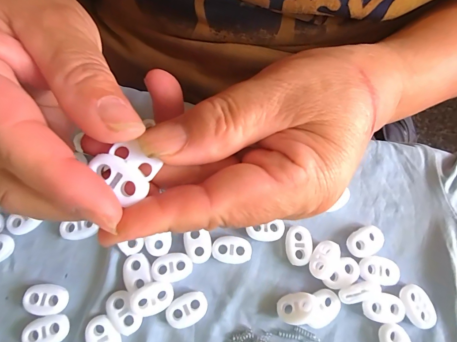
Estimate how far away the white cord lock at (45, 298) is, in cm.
16.2
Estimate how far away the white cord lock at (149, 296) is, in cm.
15.9
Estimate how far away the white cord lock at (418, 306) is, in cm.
16.4
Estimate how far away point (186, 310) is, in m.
0.161
